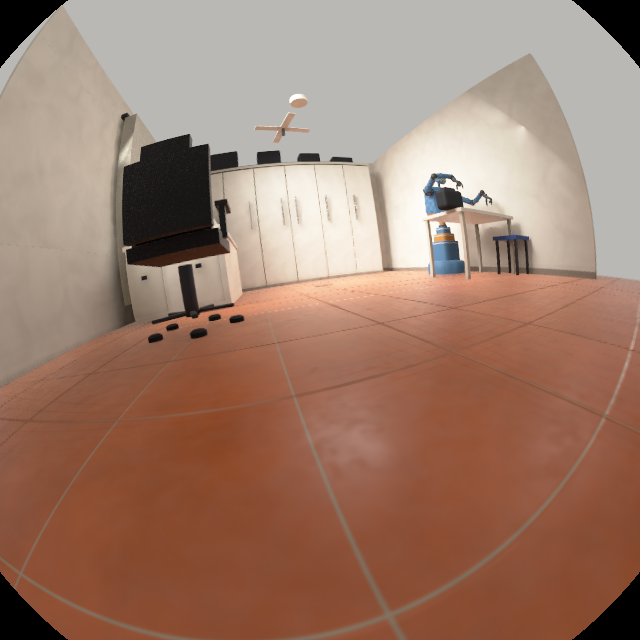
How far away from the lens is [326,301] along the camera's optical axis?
173.4 centimetres

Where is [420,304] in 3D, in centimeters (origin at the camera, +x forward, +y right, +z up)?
(120.2, 52.2, 8.1)

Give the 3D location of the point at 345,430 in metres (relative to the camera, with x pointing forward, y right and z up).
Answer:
(0.334, 0.037, -0.162)

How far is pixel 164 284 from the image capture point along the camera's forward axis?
197.9 cm

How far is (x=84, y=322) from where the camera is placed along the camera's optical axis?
141.0 centimetres

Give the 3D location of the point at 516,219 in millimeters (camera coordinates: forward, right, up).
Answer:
(2353, 2634, 1347)

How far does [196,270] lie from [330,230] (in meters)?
3.597

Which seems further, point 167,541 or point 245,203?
point 245,203

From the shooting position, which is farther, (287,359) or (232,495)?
(287,359)

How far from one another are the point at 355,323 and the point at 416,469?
764mm

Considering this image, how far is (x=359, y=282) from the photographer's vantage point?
319.1 centimetres

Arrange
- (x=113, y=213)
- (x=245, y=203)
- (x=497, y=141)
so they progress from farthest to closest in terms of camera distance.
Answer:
1. (x=245, y=203)
2. (x=497, y=141)
3. (x=113, y=213)

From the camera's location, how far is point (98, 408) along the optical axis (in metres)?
0.409

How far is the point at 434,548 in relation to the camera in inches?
5.09

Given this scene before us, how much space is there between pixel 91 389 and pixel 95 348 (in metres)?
0.979

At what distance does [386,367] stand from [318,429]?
24.7cm

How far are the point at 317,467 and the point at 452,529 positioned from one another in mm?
175

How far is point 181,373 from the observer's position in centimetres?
63.0

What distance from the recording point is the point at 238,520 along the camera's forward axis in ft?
0.610

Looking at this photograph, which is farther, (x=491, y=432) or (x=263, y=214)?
(x=263, y=214)

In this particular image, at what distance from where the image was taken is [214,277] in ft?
6.854

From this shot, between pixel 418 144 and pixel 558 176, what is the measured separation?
2.960 metres

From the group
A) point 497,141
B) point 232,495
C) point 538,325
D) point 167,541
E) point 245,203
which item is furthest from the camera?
point 245,203
